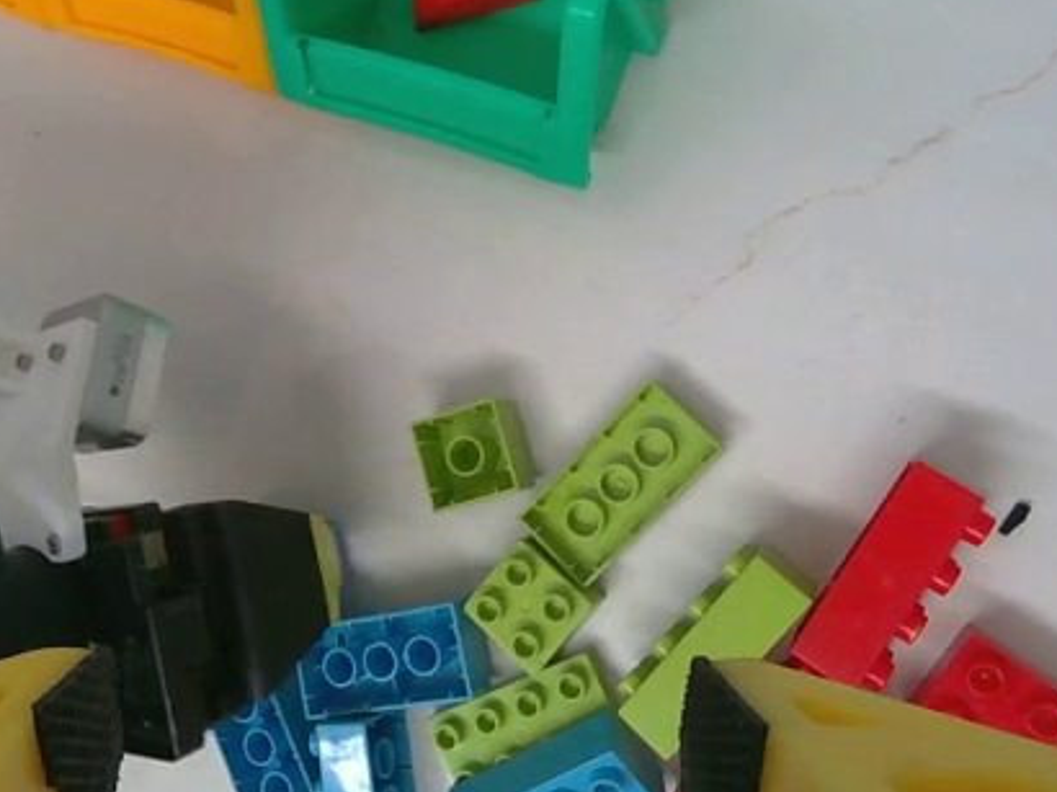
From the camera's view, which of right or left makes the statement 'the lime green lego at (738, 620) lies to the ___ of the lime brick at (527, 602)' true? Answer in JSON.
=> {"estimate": "right"}
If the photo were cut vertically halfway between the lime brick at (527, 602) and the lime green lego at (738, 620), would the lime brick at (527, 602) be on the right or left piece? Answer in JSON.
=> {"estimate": "left"}
